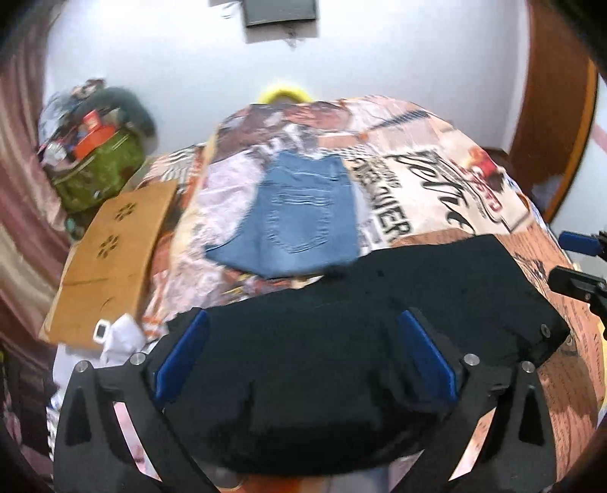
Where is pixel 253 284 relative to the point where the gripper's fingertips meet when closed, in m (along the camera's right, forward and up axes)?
(-0.073, 0.195, -0.023)

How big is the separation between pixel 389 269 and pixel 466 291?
0.315ft

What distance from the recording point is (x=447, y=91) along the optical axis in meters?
1.199

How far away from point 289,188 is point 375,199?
0.173 m

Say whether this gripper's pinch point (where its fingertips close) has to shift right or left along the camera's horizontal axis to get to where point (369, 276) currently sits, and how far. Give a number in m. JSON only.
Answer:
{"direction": "right", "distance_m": 0.076}

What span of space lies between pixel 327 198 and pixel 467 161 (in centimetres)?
39.3

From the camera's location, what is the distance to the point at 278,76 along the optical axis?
109.5 cm

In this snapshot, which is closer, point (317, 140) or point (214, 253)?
point (214, 253)

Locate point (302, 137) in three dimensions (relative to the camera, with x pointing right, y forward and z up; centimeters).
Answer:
(-0.6, 56.7, 28.1)

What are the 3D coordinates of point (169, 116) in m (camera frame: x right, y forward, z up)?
(-0.852, 1.126, 0.805)

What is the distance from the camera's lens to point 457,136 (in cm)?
49.5

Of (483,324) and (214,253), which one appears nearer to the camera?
(483,324)

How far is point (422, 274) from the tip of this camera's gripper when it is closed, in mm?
173

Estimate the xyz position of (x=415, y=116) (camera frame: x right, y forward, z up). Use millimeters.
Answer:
(316, 541, 364)

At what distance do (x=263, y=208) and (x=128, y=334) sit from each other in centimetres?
34.1

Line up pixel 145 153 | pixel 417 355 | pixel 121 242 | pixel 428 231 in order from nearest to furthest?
pixel 417 355 → pixel 428 231 → pixel 121 242 → pixel 145 153

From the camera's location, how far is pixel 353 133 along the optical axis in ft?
1.899

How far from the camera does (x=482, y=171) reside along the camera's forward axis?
1.371 feet

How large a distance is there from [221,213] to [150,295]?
22.5 cm

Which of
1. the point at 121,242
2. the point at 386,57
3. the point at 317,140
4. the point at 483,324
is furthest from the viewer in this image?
the point at 386,57

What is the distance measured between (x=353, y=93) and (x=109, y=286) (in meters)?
1.534

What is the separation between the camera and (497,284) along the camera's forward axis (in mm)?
202

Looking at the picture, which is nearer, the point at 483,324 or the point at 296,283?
the point at 483,324

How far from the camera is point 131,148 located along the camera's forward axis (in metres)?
1.073

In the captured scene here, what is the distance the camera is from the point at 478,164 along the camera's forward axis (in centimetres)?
43.1

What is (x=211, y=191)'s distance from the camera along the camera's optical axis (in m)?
0.450

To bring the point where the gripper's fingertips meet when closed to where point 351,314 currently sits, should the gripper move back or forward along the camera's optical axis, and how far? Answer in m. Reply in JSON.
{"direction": "forward", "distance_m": 0.090}
